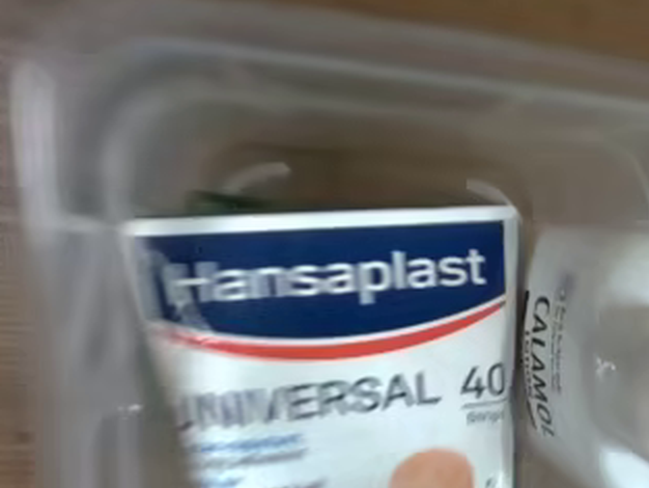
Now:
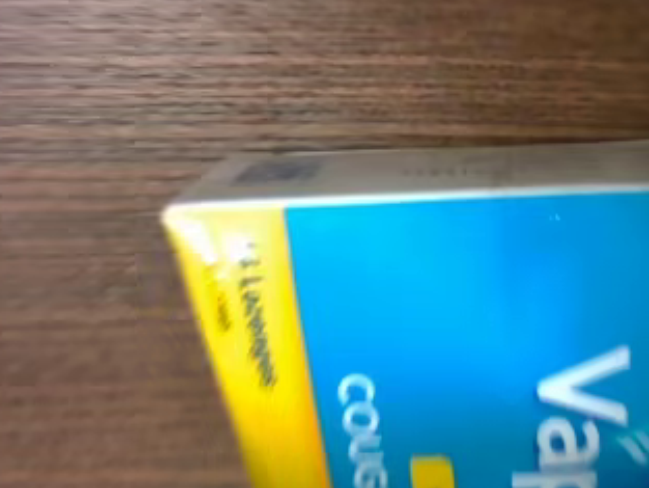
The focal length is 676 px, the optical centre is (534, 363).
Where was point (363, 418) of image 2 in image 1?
out of view
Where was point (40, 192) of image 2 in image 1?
out of view
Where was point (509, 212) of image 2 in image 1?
out of view
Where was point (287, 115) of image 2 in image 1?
out of view
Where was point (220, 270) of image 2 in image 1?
out of view
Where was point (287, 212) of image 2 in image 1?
out of view
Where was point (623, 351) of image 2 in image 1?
out of view
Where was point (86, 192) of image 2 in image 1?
out of view
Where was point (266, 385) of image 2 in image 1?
out of view
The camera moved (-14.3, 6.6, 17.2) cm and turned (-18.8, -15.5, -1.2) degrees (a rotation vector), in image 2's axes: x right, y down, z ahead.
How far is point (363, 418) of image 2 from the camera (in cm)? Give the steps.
Same point in image 1: out of view, so can't triangulate
Estimated depth ≈ 8.2 cm
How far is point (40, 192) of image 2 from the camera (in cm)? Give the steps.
Same point in image 1: out of view, so can't triangulate
Estimated depth ≈ 9.3 cm
